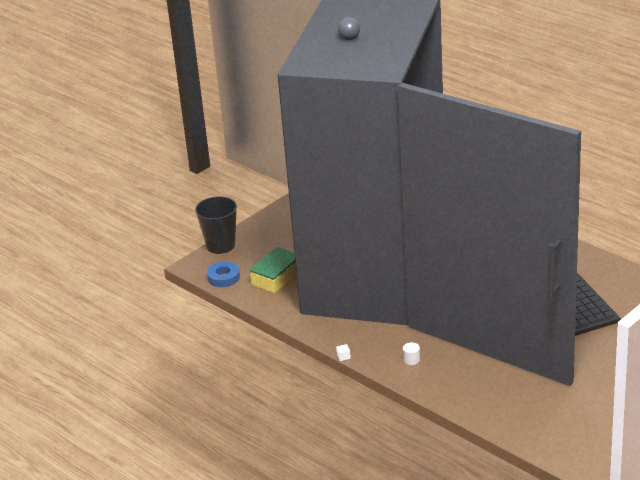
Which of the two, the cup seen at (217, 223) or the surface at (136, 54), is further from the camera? The surface at (136, 54) is the more distant one.
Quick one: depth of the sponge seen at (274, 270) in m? Around 3.20 metres.
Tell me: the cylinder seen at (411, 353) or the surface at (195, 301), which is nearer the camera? The cylinder seen at (411, 353) is nearer.
